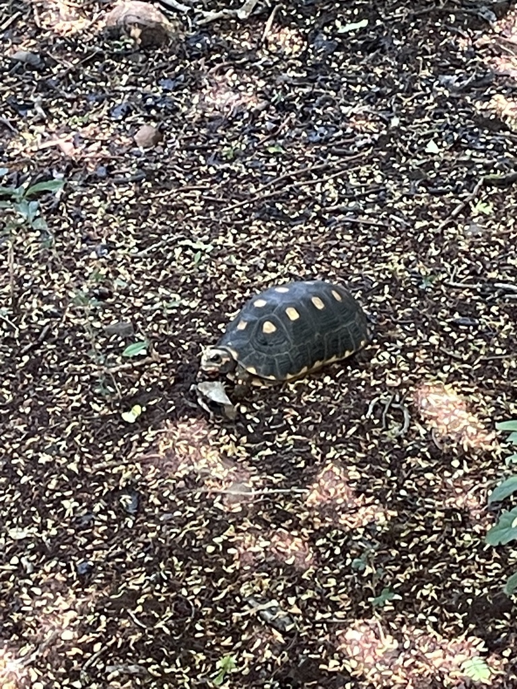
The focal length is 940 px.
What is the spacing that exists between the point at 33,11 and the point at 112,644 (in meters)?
4.34

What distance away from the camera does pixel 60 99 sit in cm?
512

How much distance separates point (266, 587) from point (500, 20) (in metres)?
3.99

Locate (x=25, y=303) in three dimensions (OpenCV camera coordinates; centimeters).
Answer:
(-96, -17, 389)

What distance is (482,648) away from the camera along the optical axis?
2578 mm

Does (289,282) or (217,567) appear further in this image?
(289,282)

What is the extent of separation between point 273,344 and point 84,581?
104 centimetres

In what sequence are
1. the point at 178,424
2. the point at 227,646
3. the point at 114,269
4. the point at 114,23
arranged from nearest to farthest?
the point at 227,646, the point at 178,424, the point at 114,269, the point at 114,23

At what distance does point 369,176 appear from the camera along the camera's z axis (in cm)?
449

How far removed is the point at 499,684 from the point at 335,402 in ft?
3.82

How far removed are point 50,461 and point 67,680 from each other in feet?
2.77

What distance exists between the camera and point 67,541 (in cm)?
295

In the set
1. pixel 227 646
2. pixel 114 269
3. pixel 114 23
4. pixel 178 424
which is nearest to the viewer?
pixel 227 646

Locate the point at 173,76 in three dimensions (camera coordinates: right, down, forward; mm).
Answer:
(-476, -1500, 5258)

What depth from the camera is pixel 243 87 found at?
16.9 feet

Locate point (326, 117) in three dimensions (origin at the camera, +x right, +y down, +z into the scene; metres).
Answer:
(0.35, -1.18, 4.89)

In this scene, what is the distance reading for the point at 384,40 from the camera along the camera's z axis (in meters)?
5.35

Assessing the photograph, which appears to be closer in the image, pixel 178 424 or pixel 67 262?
pixel 178 424

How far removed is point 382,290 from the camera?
3.84 m

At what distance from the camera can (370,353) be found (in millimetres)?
3543

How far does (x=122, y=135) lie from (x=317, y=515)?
8.66ft

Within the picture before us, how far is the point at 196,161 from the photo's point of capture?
466 cm

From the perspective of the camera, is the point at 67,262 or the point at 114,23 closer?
the point at 67,262
